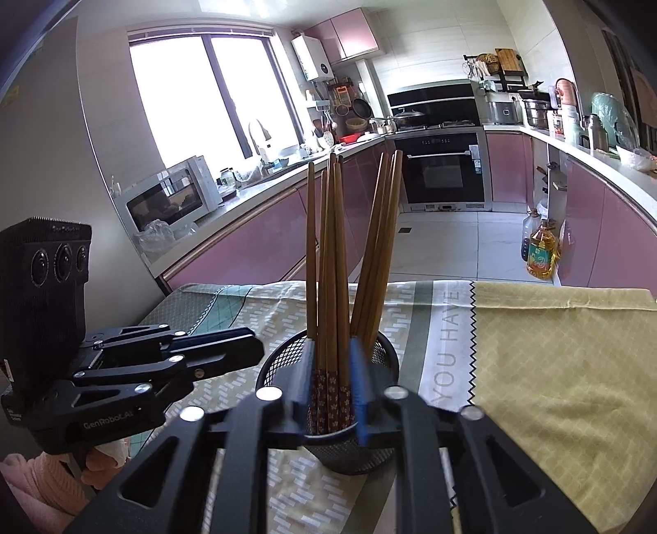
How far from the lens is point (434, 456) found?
0.05 m

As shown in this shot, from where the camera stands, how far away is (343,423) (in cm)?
14.6

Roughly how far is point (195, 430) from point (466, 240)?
1.93 m

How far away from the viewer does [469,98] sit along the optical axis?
5.268 ft

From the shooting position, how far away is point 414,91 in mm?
1832

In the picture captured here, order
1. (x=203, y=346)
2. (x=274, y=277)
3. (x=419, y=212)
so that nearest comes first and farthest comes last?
1. (x=203, y=346)
2. (x=274, y=277)
3. (x=419, y=212)

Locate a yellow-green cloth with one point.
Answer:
(554, 349)

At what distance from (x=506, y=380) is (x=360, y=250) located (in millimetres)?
1537

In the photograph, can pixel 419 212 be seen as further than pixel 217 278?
Yes

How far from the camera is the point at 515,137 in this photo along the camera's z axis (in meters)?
1.35

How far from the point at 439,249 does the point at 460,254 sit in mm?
168

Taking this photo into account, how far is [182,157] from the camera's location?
1.18 meters

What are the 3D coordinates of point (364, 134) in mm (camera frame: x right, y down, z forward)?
(343, -1479, 2148)

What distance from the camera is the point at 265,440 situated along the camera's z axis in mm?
61

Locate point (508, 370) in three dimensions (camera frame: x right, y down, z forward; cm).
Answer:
(16.5, 7.9, 18.0)

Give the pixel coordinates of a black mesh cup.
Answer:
(283,362)

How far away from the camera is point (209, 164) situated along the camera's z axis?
53.51 inches

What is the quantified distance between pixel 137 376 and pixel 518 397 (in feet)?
0.87

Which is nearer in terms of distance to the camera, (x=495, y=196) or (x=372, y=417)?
(x=372, y=417)
